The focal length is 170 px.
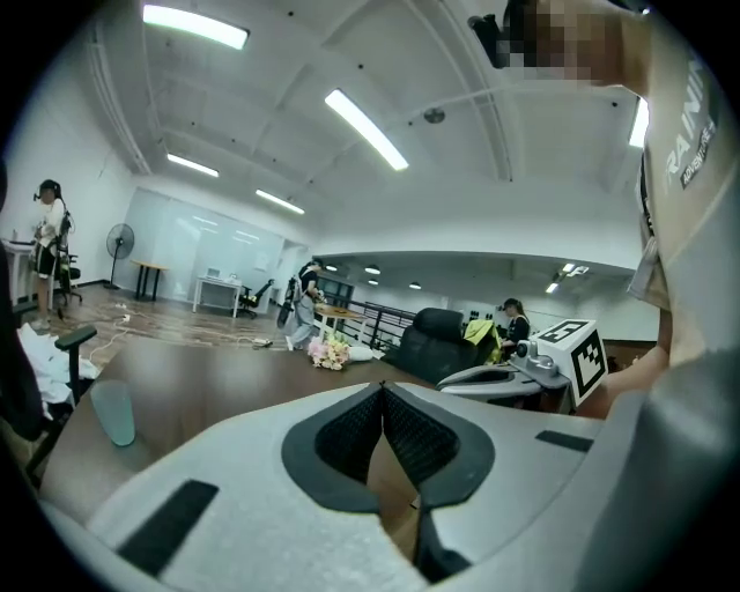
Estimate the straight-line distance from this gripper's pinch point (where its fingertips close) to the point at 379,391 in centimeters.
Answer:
1.2

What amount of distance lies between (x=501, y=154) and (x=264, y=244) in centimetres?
562.2

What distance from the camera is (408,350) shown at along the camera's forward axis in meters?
1.08

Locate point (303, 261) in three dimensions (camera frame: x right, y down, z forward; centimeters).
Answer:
(-238.3, -113.4, 551.5)

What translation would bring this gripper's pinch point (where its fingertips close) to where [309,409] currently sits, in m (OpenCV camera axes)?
(-0.038, -0.001, -0.041)

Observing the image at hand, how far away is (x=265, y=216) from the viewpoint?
169.10 inches

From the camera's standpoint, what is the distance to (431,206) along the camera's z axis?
286.8cm

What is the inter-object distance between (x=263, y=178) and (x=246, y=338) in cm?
405.0

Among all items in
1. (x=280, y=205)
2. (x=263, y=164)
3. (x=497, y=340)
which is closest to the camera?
(x=497, y=340)

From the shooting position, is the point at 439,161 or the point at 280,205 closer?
the point at 439,161

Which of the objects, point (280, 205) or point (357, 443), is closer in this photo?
point (357, 443)

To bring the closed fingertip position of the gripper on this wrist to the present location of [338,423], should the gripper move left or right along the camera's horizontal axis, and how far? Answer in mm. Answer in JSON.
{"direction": "left", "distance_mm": 24}

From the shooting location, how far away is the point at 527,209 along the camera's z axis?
1846 millimetres

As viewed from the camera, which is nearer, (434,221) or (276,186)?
(434,221)

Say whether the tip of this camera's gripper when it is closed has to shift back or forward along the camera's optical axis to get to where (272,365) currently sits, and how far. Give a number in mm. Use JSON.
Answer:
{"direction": "forward", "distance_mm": 511}

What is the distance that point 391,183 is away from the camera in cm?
334.5

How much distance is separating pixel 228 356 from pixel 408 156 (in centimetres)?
348.9

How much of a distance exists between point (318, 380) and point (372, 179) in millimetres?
3926

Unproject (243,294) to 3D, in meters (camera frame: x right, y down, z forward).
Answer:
(-3.415, -0.043, 3.908)

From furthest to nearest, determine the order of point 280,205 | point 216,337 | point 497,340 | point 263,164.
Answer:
point 280,205, point 263,164, point 216,337, point 497,340

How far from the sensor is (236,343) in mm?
2222

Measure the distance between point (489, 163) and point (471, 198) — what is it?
25.67 inches

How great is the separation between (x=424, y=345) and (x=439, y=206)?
2683mm

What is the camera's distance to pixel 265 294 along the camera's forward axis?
14.848ft

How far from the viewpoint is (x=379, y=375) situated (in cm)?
81.6

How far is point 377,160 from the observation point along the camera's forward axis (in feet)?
9.09

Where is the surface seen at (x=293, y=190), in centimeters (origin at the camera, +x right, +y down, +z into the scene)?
(-223.1, -288.0, 407.5)
